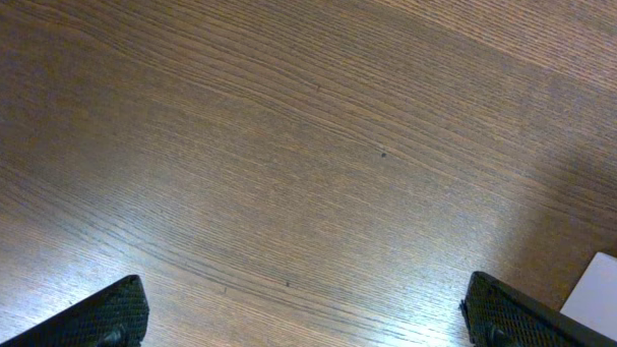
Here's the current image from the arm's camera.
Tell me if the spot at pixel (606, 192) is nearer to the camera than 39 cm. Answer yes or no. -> Yes
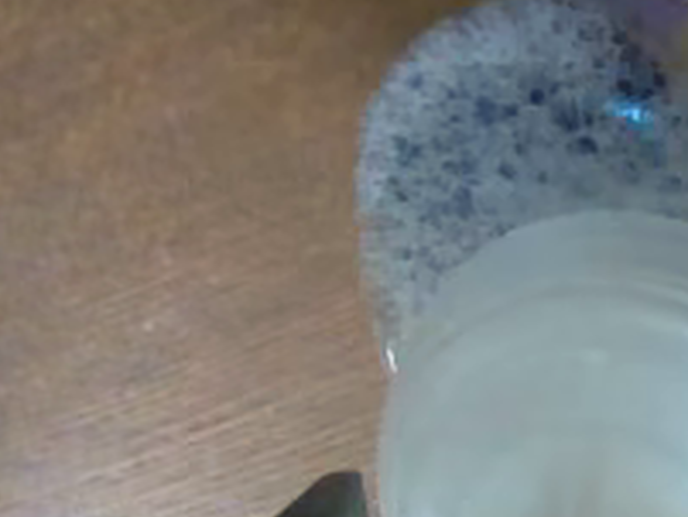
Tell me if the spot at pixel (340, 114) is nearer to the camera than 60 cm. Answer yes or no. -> Yes
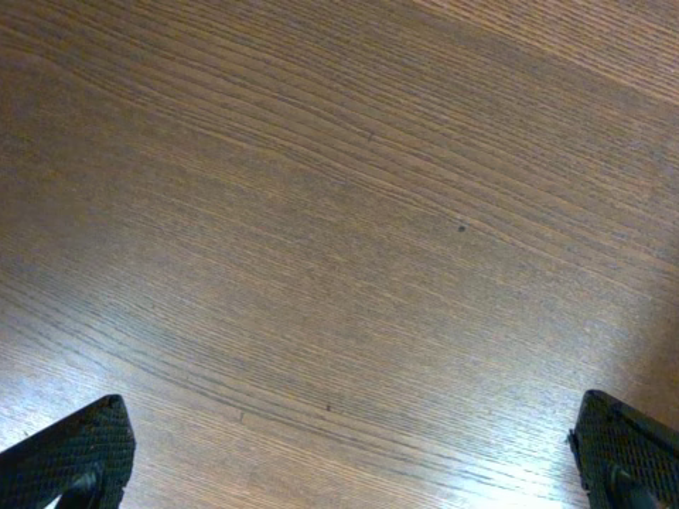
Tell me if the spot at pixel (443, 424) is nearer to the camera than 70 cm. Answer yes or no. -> Yes
